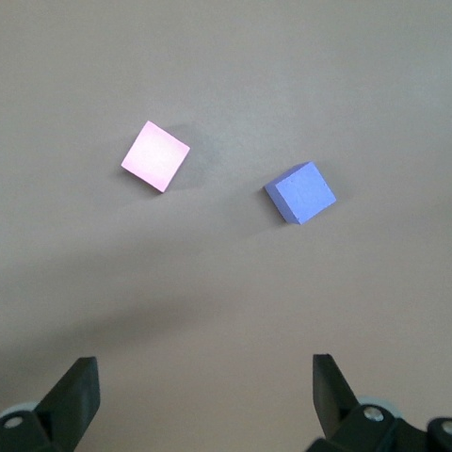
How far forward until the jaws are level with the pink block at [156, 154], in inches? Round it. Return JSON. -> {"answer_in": 11}
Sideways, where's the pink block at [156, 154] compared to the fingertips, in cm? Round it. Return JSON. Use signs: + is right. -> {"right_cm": -7}
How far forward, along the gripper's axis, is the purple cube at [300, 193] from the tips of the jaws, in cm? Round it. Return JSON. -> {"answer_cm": 31}
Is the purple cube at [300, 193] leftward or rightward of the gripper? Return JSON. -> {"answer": "right"}
